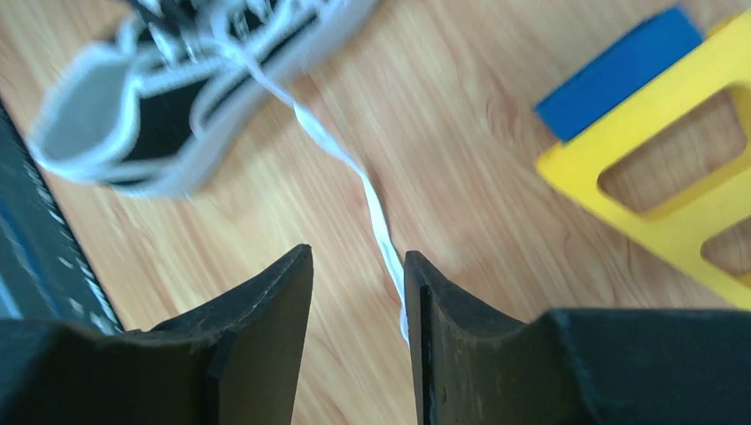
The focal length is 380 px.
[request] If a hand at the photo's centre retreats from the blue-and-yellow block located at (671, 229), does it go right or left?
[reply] Left.
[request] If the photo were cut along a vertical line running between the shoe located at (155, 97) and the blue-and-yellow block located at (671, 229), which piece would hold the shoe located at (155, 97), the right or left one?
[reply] Left.
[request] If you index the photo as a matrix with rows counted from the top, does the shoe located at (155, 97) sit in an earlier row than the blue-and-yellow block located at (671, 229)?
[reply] Yes.
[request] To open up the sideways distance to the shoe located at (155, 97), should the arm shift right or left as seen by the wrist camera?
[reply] Right.
